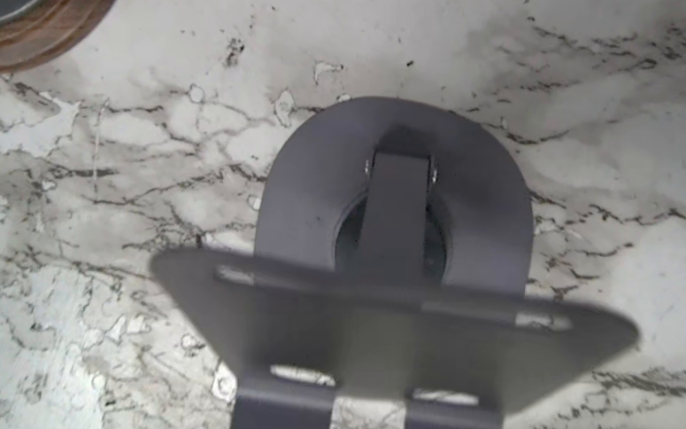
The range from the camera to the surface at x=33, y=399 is 8.0 inches.
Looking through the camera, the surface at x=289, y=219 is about 7.2 inches away.
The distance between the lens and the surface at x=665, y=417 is 7.1 inches.
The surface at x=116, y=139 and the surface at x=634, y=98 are 6.1 inches apart.
